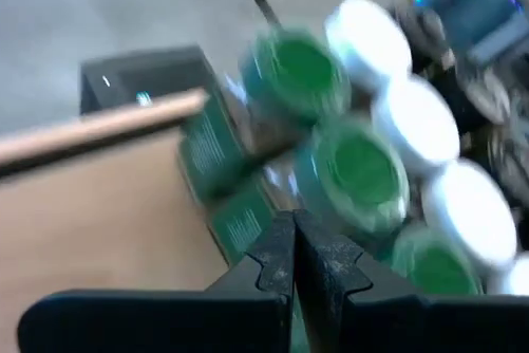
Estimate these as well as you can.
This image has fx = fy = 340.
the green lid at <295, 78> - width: 1.5 in
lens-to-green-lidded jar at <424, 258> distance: 4.7 in
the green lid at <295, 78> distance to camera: 5.1 in
